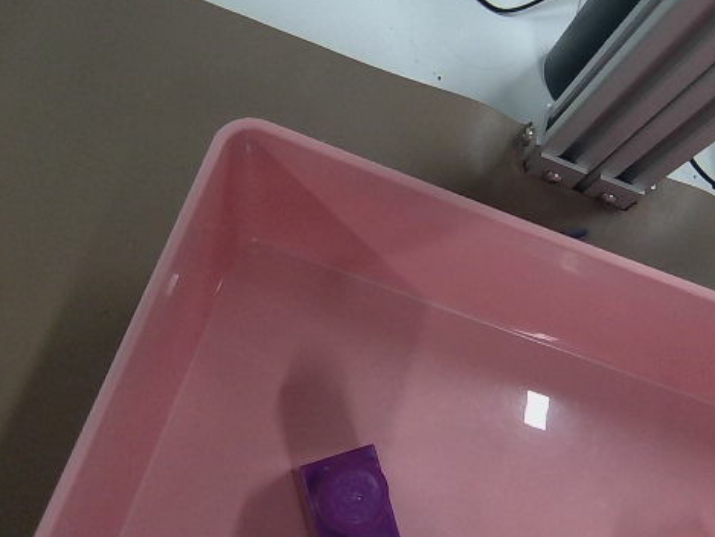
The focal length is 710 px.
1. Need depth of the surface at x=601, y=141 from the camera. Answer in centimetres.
Approximately 33.6 centimetres.
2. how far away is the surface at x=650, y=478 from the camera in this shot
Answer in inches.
It's 13.4 inches away.
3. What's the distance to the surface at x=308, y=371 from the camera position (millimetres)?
331 millimetres, roughly.
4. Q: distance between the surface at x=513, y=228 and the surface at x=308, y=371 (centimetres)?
It comes to 12.4 centimetres.
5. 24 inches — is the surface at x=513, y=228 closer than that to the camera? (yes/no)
yes
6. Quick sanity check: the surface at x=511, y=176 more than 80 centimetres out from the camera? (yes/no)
no
